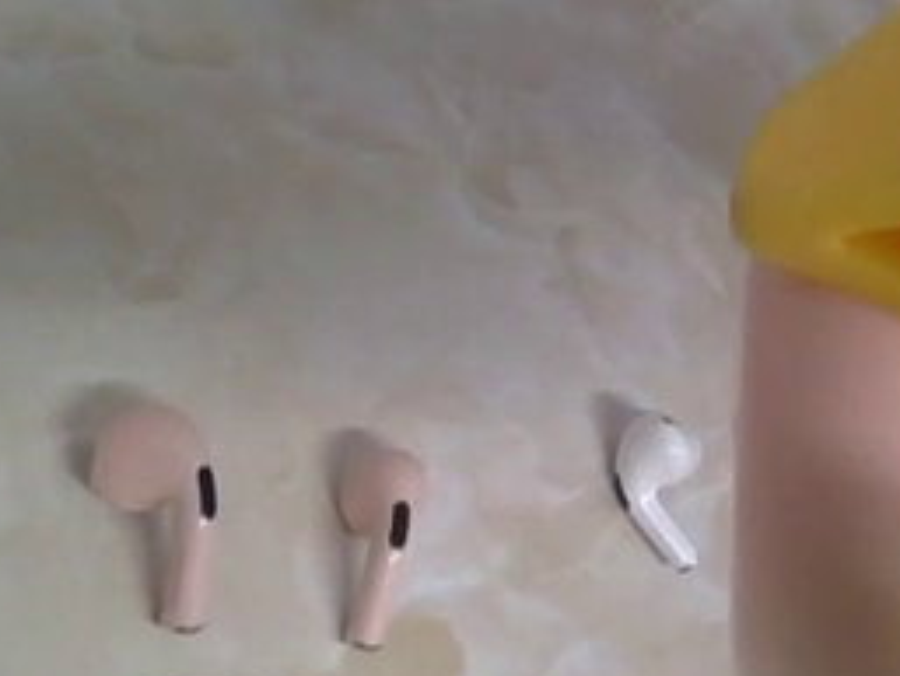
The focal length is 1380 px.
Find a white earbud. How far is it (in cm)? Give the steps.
Position in the image: (656, 478)
Opposite edges: (656, 415), (656, 555)
Size in the image = 555 - 415 = 140 px
True size ~ 2.9 cm
Distance = focal length * true size / size in the image = 1380 * 2.9 / 140 = 28.6 cm
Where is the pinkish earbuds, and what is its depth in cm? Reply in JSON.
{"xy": [383, 523], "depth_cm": 22.6}
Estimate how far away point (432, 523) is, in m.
0.246
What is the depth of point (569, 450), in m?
0.279
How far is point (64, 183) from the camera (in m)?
0.215
